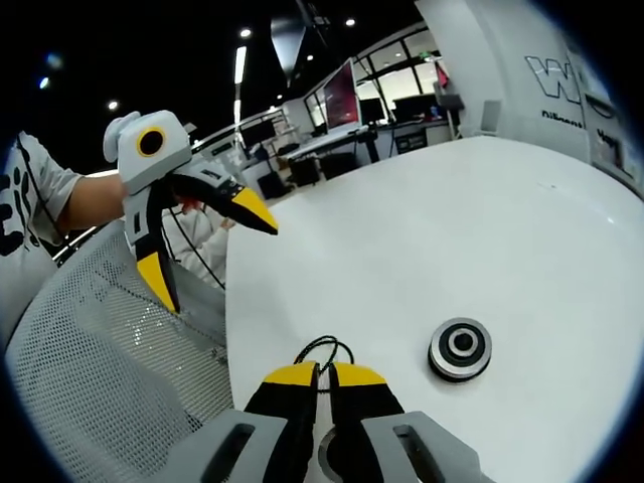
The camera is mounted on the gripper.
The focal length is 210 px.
Of point (429, 87) and point (270, 308), which is a longer way from the camera?
point (429, 87)
Of point (348, 204) and point (160, 181), which is a longer way from the camera?
point (348, 204)
Of point (419, 368) and point (309, 109), which is a longer way from the camera?
point (309, 109)
Please give distance of point (270, 308) from point (419, 368). [millimeters]
156
Calculate the distance from point (303, 300) to point (160, 181). [millimeters]
192
How far is point (303, 300) from me, looking through this camera (millimeters)?
209
